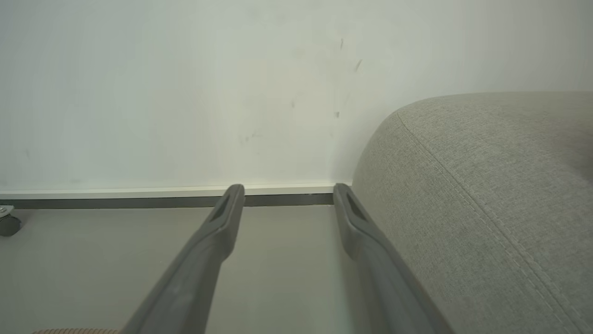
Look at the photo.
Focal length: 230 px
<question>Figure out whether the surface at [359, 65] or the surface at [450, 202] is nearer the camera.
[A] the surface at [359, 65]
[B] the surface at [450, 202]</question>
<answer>[B]</answer>
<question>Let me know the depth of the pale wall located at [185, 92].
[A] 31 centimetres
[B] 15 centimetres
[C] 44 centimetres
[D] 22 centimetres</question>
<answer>[C]</answer>
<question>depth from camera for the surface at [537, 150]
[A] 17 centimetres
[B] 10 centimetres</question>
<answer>[A]</answer>
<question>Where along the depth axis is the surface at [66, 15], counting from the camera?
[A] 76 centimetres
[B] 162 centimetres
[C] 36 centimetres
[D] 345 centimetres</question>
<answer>[C]</answer>
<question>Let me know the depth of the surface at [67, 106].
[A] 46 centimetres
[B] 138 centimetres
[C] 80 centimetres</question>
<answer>[A]</answer>
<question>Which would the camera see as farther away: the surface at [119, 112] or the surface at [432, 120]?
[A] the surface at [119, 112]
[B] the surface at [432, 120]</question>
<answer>[A]</answer>
